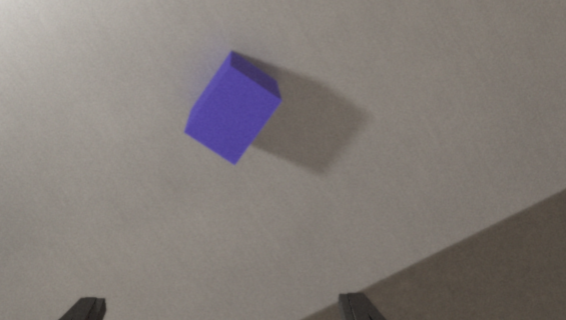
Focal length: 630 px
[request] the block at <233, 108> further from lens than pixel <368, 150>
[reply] No
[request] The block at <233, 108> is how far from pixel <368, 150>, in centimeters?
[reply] 11.4 centimeters
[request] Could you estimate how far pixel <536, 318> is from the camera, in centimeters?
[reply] 131.3 centimeters
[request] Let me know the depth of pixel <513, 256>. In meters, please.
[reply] 1.265 meters
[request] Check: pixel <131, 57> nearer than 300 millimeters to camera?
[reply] No
